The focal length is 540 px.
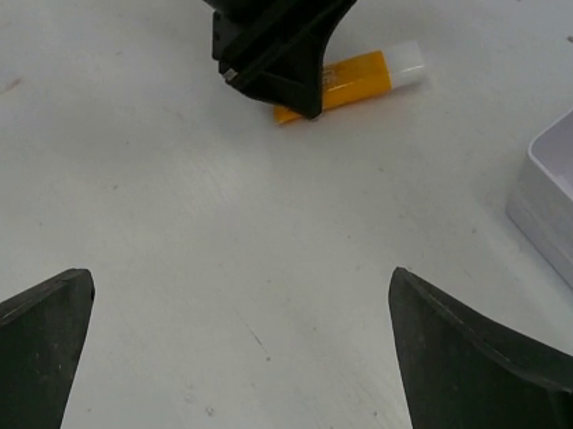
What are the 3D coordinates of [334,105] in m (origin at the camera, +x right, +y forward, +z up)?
(0.037, 0.418, 0.083)

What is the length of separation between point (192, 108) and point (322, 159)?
121 millimetres

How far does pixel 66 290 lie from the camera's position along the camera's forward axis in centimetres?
13.1

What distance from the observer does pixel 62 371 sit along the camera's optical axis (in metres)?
0.13

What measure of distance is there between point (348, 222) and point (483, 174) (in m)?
0.10

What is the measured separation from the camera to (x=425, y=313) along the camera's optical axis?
0.395 feet

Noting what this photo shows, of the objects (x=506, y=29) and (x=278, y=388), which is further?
(x=506, y=29)

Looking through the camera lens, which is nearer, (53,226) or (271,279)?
(271,279)

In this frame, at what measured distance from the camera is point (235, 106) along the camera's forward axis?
0.44 metres

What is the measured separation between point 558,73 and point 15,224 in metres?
0.43

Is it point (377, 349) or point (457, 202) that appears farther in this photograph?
point (457, 202)

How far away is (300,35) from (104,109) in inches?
8.13

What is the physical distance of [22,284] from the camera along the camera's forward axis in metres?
0.39

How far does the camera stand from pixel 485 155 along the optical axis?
0.39 m

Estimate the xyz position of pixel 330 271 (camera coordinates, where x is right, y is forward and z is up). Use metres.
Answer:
(0.029, 0.362, -0.038)

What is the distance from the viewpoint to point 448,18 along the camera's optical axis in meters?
0.45

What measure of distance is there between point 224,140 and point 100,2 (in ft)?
0.74

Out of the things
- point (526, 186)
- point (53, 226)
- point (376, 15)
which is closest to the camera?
point (526, 186)

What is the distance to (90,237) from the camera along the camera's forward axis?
40.3cm

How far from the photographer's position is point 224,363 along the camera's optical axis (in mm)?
343

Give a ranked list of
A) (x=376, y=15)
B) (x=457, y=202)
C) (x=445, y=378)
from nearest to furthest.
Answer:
(x=445, y=378), (x=457, y=202), (x=376, y=15)

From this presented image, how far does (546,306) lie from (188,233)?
0.24m

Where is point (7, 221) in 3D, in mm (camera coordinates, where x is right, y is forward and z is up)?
(-223, 422, -5)
